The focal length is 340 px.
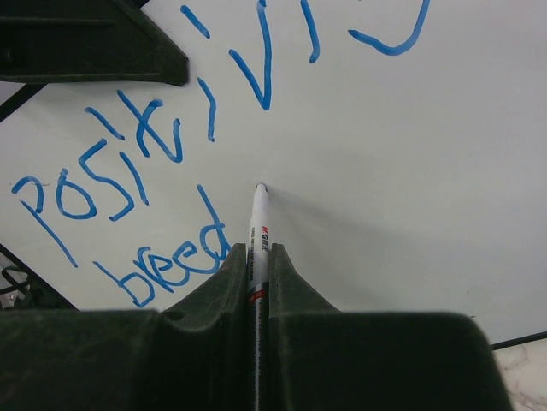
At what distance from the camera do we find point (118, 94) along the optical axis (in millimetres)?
173

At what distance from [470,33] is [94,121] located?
18.9cm

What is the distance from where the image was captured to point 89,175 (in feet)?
0.66

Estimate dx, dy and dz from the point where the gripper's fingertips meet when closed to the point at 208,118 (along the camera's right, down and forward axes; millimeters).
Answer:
(-29, -66, 26)

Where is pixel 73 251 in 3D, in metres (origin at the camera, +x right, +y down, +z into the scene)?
(-0.144, 0.031, 0.235)

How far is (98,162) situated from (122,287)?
4.02 inches

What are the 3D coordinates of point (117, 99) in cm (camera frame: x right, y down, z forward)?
(-8.3, -5.6, 17.5)

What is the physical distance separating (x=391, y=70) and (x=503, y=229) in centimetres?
11.6

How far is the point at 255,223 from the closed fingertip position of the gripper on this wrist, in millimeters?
15

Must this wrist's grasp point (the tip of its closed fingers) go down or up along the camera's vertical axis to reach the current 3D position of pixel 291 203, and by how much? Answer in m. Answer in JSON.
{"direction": "up", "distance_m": 0.022}

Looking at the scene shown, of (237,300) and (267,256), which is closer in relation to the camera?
(237,300)

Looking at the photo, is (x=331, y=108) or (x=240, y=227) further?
(x=240, y=227)

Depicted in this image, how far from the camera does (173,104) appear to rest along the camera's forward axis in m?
0.17

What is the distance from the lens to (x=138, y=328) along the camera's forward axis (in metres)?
0.04

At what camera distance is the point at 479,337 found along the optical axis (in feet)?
0.11

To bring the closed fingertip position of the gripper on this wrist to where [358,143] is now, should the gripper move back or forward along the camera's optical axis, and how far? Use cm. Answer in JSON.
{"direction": "forward", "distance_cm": 2.5}

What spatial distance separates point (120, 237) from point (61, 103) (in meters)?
0.09

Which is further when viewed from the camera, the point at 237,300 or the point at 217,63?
the point at 217,63

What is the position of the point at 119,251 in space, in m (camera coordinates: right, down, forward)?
(-0.108, 0.030, 0.231)

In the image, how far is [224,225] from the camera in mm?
210

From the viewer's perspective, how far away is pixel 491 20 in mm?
140

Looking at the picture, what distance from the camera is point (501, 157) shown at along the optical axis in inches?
6.70

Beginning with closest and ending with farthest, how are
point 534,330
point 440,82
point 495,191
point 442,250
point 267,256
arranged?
point 267,256, point 440,82, point 495,191, point 442,250, point 534,330

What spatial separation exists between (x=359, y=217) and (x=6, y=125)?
209mm

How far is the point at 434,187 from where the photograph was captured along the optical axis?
0.599 ft

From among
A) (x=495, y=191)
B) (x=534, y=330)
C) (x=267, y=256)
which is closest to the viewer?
(x=267, y=256)

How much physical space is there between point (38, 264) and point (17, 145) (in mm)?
96
